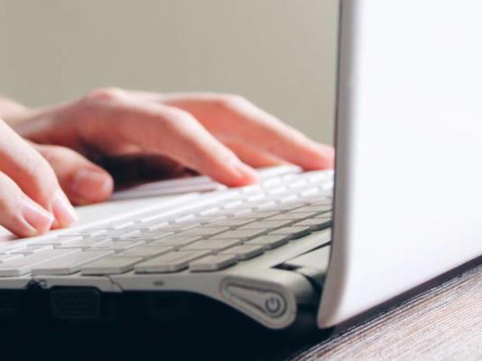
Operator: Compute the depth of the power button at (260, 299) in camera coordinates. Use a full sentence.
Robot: The power button at (260, 299) has a depth from the camera of 44.6 centimeters.
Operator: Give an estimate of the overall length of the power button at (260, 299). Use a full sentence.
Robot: Judging from the image, the power button at (260, 299) is about 2.3 centimeters long.
